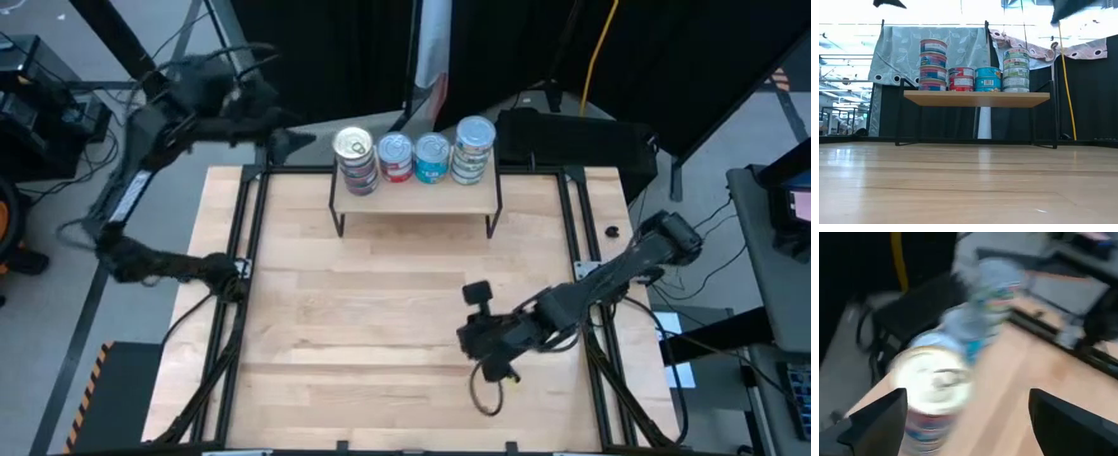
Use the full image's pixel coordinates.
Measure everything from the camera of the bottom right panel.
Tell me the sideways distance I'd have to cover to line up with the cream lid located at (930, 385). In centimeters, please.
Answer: 3.3 centimeters left.
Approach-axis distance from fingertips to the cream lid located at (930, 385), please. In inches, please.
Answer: Around 7.4 inches.
